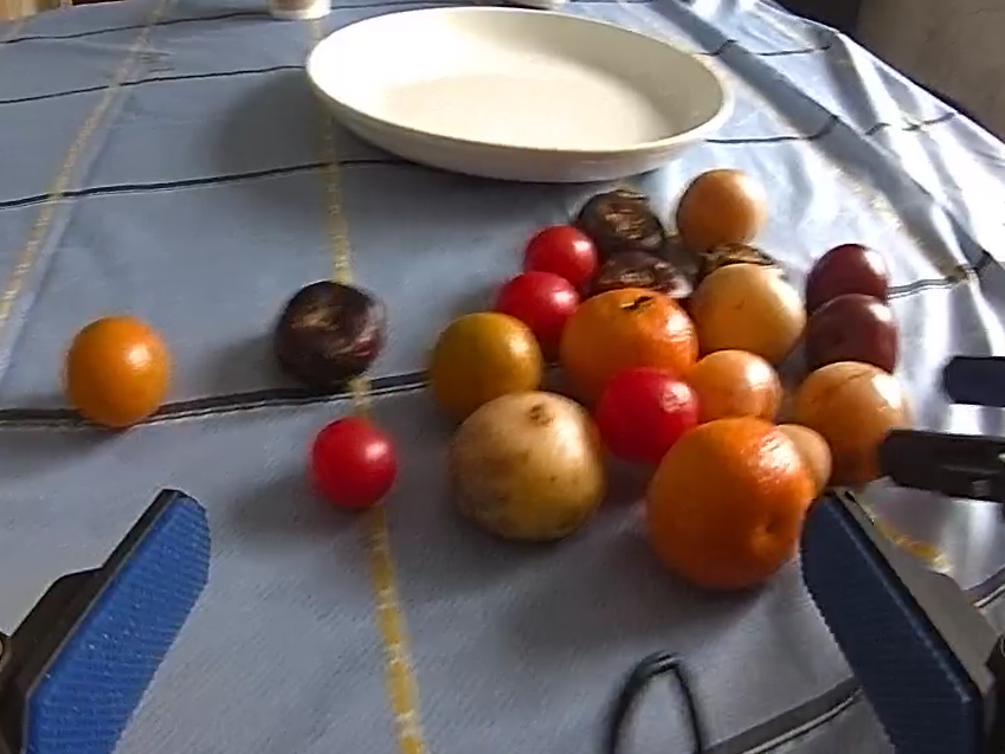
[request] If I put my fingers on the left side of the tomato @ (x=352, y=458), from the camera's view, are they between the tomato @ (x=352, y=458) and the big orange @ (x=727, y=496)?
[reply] no
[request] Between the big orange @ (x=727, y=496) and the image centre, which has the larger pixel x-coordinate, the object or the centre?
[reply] the object
